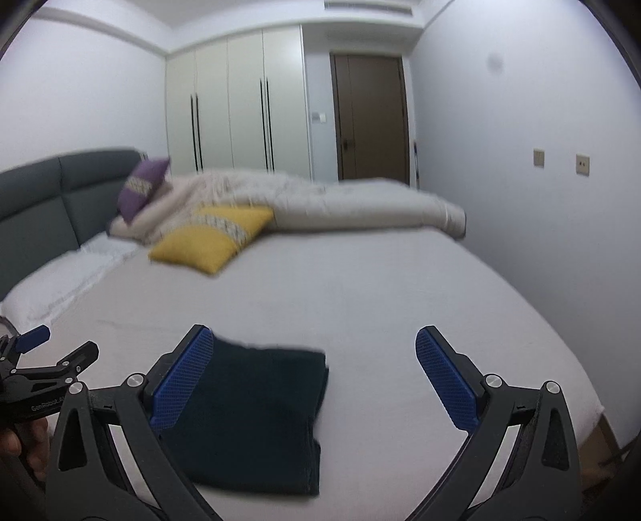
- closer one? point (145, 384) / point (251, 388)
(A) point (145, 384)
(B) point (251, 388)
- A
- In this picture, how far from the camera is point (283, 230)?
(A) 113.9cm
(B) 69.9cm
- A
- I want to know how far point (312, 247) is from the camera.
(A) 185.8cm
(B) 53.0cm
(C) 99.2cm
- C
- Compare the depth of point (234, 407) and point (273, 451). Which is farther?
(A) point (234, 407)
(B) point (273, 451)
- A
